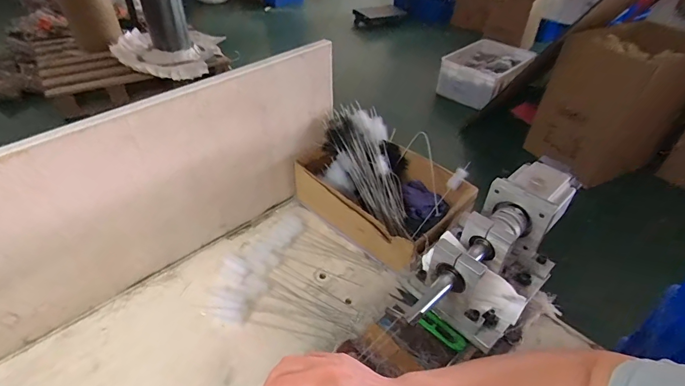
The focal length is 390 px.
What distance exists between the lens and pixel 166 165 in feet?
1.81

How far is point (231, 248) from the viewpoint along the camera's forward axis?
657mm

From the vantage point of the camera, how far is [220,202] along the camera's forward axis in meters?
0.66

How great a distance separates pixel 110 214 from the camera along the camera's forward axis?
20.65 inches

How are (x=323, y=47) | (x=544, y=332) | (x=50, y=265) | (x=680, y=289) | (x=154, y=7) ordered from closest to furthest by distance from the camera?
(x=50, y=265) < (x=544, y=332) < (x=323, y=47) < (x=680, y=289) < (x=154, y=7)

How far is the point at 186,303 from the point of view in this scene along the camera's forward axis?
586 mm

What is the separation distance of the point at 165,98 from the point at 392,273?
42.7cm

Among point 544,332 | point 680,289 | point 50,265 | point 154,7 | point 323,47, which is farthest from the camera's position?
point 154,7

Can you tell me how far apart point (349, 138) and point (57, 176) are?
0.44 meters

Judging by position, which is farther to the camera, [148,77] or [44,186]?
[148,77]

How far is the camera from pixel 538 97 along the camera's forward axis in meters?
2.10

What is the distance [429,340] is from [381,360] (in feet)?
0.25

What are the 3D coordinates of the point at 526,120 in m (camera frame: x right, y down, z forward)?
(1.086, -0.427, 2.285)

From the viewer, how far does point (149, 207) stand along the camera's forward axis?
1.850 feet

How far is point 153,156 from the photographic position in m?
0.53

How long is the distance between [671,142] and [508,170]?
0.86 metres

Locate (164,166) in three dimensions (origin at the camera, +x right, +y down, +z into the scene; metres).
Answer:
(-0.255, -0.038, 0.552)

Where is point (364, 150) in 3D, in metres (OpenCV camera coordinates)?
(0.040, -0.078, 0.717)

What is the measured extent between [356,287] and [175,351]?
275mm

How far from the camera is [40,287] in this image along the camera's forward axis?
505 mm

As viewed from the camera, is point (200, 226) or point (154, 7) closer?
point (200, 226)

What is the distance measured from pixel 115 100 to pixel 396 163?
235.8 centimetres

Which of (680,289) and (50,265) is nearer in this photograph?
(50,265)
